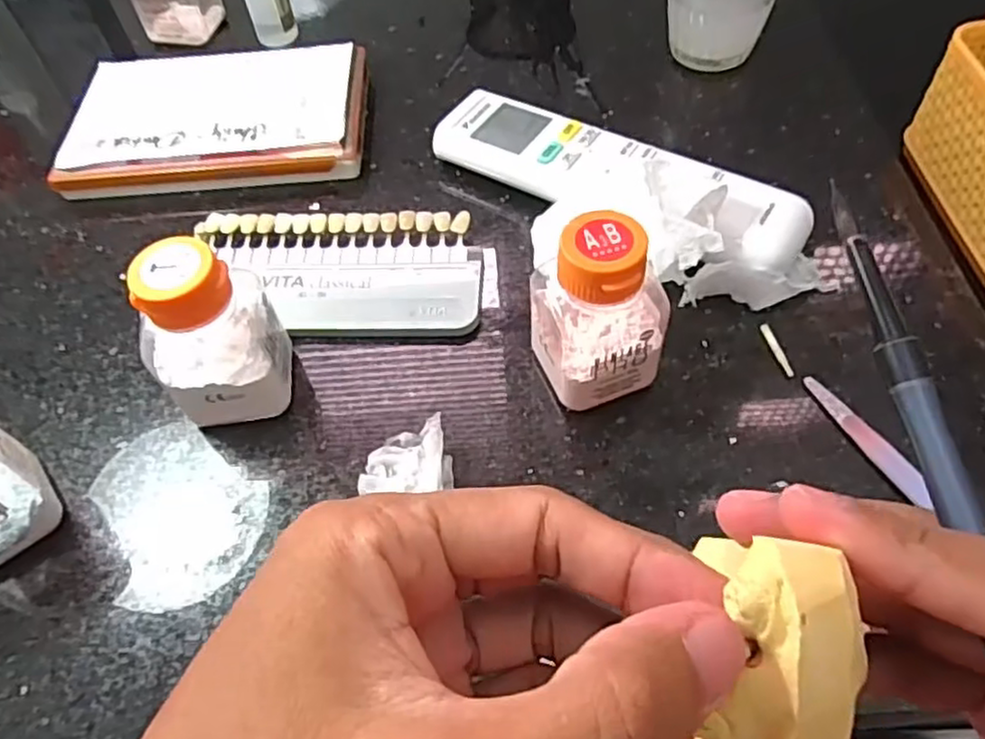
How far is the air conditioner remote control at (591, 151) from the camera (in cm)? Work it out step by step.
Edges: (437, 122), (805, 245)
True size parallel to the image plane ~ 17.9 cm
Apparent size = sqrt((805 - 437)**2 + (245 - 122)**2) = 388 px
Focal length ~ 700 px
Distance = focal length * true size / apparent size = 700 * 17.9 / 388 = 32.3 cm
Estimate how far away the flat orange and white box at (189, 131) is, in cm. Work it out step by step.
Edges: (64, 135), (365, 111)
True size parallel to the image plane ~ 16.1 cm
Apparent size = sqrt((365 - 64)**2 + (135 - 111)**2) = 302 px
Distance = focal length * true size / apparent size = 700 * 16.1 / 302 = 37.3 cm
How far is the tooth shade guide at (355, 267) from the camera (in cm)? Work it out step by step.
Edges: (219, 257), (480, 257)
True size parallel to the image plane ~ 11.9 cm
Apparent size = 480 - 219 = 261 px
Distance = focal length * true size / apparent size = 700 * 11.9 / 261 = 31.9 cm
